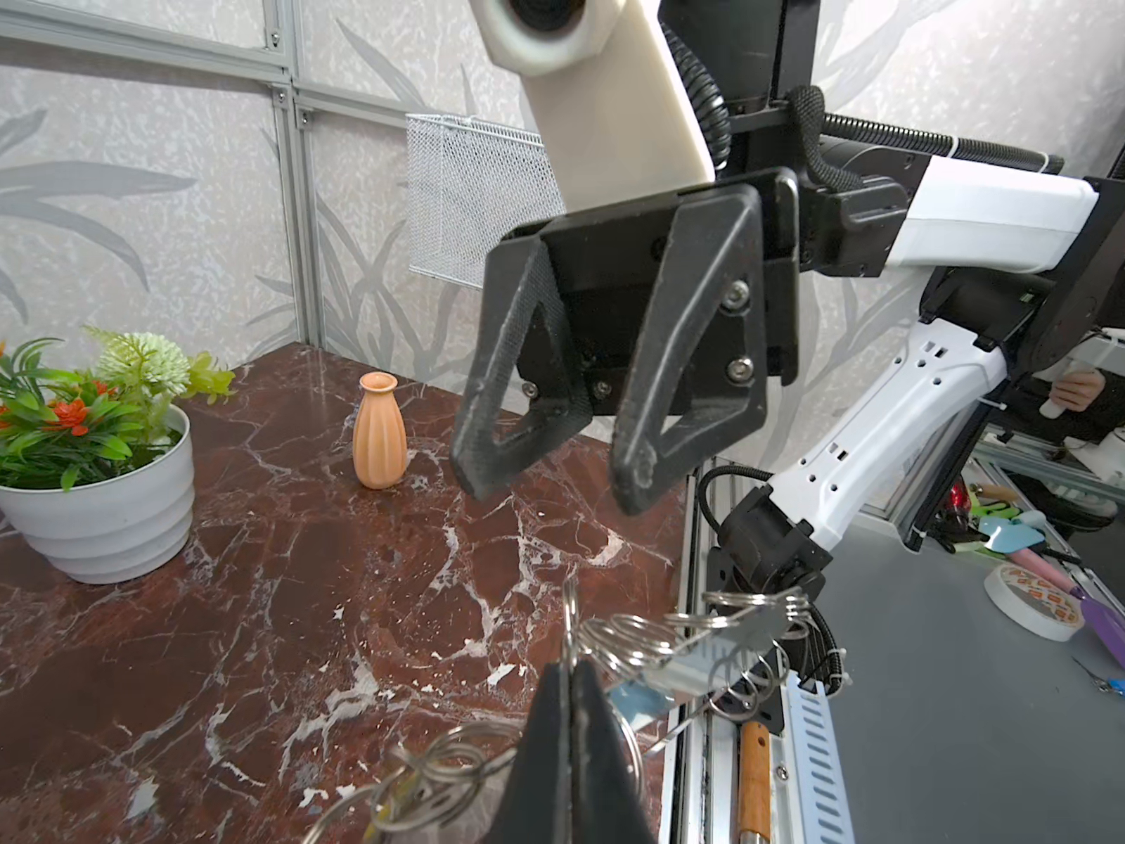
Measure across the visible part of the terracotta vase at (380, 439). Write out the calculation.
Actual size ≈ 13.0 cm
Edges: (380, 372), (380, 488)
Size in pixels = 488 − 372 = 116 px
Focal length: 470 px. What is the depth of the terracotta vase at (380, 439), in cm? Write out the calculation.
Distance from the camera = focal length × actual size ÷ size in pixels = 470 × 13.0 ÷ 116 = 52.7 cm
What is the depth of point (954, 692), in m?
0.486
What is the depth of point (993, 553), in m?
0.684
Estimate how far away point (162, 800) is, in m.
0.307
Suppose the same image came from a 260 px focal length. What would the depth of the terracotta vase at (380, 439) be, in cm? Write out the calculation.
Distance from the camera = focal length × actual size ÷ size in pixels = 260 × 13.0 ÷ 116 = 29.1 cm
